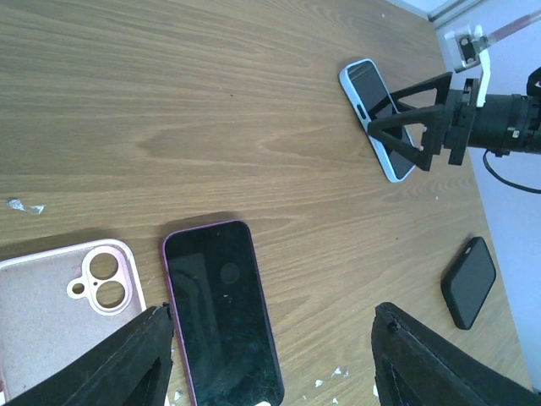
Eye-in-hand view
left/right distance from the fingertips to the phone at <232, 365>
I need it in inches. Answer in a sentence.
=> Relative to the jaws, the side-to-side position of the phone at <232, 365> is 1.1 in left.
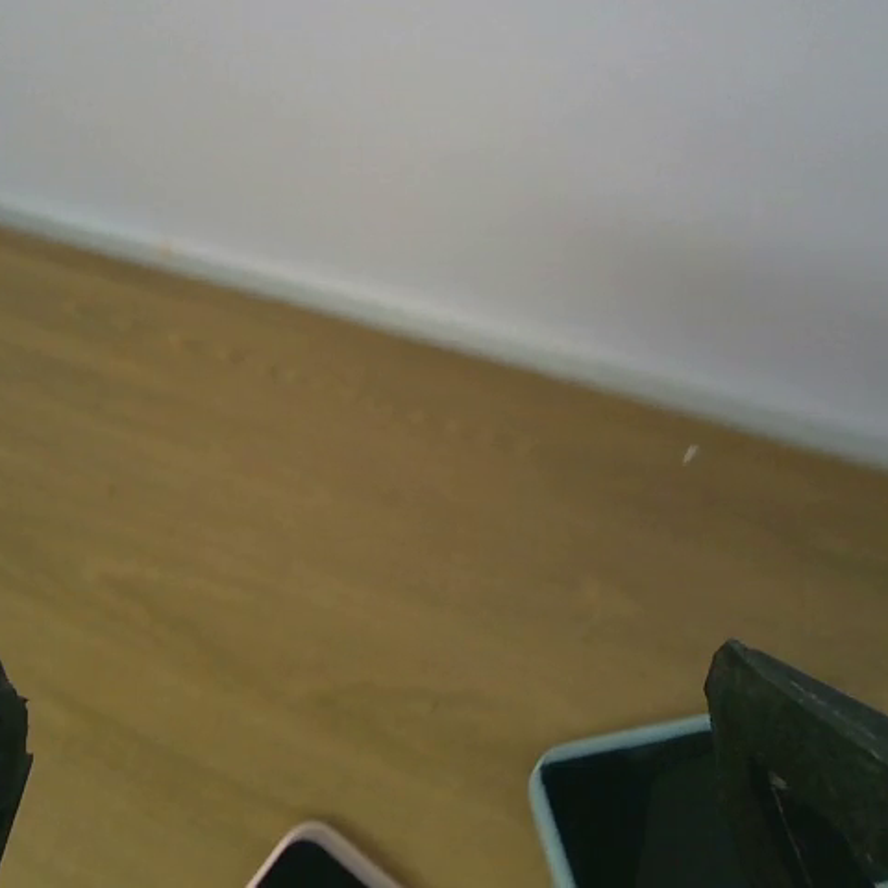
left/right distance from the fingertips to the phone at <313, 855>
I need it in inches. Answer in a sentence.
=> Relative to the jaws, the side-to-side position of the phone at <313, 855> is 0.8 in left.
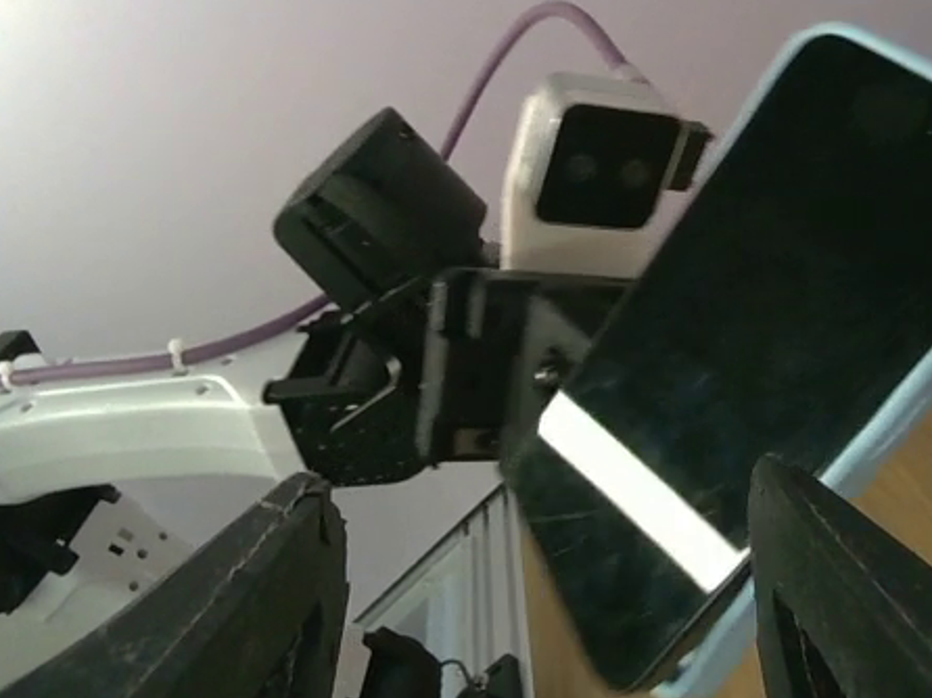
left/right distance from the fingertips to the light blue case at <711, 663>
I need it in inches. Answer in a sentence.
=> Relative to the jaws, the side-to-side position of the light blue case at <711, 663> is 1.4 in right.
